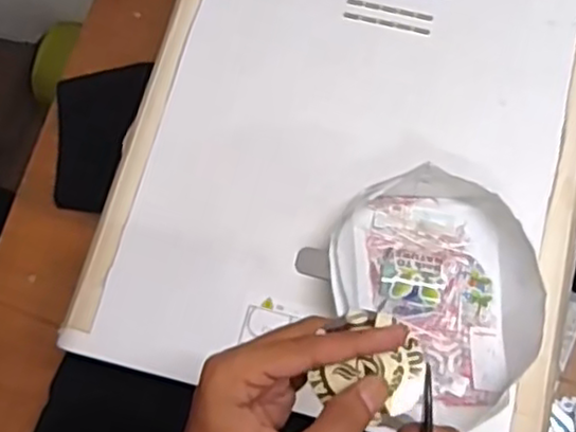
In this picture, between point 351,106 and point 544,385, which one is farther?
point 351,106

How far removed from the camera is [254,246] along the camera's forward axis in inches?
24.15

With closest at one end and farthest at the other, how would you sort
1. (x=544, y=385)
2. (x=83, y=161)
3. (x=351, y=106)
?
(x=544, y=385)
(x=351, y=106)
(x=83, y=161)

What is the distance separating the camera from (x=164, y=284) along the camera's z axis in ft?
1.989

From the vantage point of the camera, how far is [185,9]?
0.683 meters

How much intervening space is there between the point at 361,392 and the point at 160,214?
318 mm

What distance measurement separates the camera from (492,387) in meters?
0.564

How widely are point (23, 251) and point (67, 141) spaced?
13.2 centimetres

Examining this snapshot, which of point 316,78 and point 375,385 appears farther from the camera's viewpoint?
point 316,78

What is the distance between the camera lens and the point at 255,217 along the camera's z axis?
62.0cm

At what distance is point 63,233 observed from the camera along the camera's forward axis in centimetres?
79.4

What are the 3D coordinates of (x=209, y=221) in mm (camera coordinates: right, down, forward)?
(-69, 5, 622)

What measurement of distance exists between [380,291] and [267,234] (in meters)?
0.109

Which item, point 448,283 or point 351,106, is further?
point 351,106

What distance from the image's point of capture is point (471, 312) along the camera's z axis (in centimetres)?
57.6

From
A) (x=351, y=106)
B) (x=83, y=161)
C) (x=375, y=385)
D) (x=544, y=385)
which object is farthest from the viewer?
(x=83, y=161)

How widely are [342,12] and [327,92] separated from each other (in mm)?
86

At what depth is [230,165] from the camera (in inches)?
24.95

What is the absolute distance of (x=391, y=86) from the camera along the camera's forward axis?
25.67 inches

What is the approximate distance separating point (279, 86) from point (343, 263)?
0.628 ft

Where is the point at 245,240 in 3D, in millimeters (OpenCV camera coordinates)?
(-37, 21, 615)

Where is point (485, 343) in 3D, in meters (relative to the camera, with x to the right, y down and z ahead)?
(0.160, 0.103, 0.577)

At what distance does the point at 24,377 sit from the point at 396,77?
484 mm
